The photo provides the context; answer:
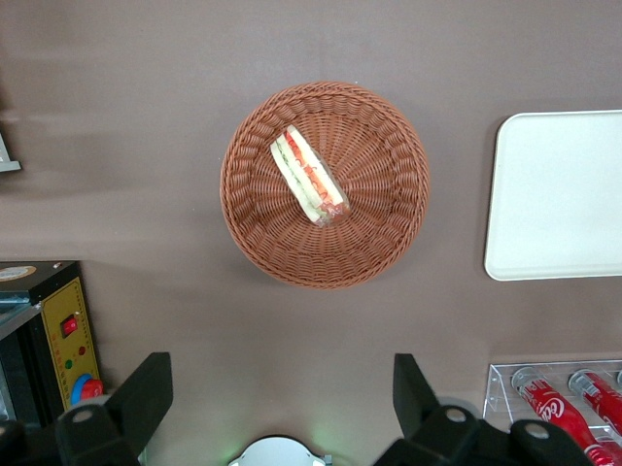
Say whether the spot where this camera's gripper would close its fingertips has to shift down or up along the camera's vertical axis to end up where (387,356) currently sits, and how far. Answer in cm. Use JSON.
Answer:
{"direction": "down", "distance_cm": 15.8}

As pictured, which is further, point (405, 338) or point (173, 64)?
point (405, 338)

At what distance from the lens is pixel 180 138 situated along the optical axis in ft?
1.820

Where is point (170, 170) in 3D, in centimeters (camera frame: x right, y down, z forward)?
(-21.6, -10.2, 56.8)

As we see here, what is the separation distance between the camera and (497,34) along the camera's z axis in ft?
1.723

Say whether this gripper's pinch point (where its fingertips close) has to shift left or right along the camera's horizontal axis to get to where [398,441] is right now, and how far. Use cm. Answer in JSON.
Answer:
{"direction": "right", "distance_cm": 3.2}

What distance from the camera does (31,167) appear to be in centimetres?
56.2

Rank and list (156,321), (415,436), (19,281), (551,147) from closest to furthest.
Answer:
1. (415,436)
2. (19,281)
3. (551,147)
4. (156,321)

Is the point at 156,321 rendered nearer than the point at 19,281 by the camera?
No

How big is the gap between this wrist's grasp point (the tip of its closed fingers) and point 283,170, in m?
0.370

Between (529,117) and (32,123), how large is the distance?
0.729 m

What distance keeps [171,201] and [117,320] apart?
0.769ft

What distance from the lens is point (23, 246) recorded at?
1.955ft

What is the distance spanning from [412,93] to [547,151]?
228 millimetres

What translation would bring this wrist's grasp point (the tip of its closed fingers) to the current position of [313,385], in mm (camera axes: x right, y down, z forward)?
(12, 216, 517)

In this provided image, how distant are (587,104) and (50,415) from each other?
0.901m

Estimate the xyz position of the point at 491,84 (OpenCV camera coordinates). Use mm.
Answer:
(258, -222, 543)

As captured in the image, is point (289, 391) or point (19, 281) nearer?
point (19, 281)

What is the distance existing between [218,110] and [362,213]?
26.2 centimetres

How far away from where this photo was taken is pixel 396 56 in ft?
1.740

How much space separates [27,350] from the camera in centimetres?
50.1

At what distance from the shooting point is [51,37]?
0.514 meters

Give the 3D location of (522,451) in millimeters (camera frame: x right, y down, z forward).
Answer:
(51, 52, 91)

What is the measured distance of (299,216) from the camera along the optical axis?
58.1 centimetres

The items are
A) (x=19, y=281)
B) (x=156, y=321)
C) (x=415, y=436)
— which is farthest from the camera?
(x=156, y=321)

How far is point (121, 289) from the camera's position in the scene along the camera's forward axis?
0.620 metres

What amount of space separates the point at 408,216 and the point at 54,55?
54.5cm
